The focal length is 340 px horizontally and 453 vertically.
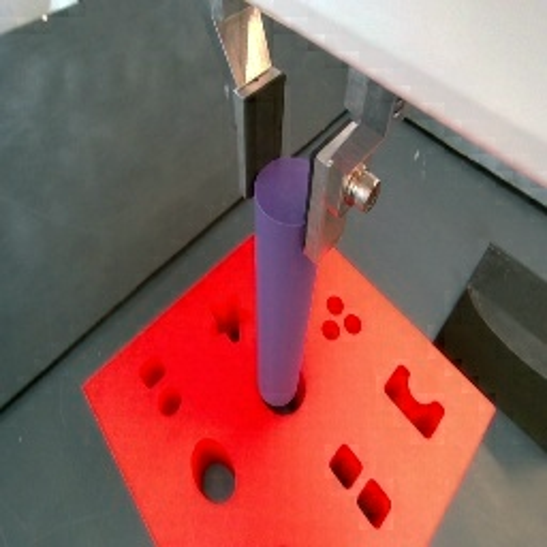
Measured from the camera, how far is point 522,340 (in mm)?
328

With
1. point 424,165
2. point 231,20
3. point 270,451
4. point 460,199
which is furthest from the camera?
point 424,165

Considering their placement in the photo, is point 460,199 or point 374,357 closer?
point 374,357

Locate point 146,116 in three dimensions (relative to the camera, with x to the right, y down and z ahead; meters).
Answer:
(-0.127, -0.126, 0.350)

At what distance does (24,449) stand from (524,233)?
1.813 ft

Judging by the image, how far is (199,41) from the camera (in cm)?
37.9

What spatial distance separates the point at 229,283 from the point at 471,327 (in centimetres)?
21.3

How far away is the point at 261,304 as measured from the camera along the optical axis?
0.178m

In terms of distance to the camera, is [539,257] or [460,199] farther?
[460,199]

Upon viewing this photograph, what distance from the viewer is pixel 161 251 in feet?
1.192

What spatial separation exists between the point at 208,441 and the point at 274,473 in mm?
51

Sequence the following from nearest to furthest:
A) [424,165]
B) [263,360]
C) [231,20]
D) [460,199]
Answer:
1. [231,20]
2. [263,360]
3. [460,199]
4. [424,165]

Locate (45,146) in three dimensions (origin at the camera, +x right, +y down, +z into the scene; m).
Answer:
(-0.203, -0.089, 0.304)

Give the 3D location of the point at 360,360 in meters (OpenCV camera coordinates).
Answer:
(0.075, 0.051, 0.270)

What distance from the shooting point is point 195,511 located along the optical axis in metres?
0.219

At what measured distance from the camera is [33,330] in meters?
0.302

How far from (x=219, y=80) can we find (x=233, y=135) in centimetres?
5.0

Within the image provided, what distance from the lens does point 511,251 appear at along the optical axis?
1.274 ft

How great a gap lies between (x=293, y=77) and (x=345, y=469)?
36.3 centimetres

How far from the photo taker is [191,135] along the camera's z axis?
377mm

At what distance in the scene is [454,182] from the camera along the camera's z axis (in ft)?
1.451

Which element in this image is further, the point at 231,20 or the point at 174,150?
the point at 174,150

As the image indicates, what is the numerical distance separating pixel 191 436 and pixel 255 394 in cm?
5.2
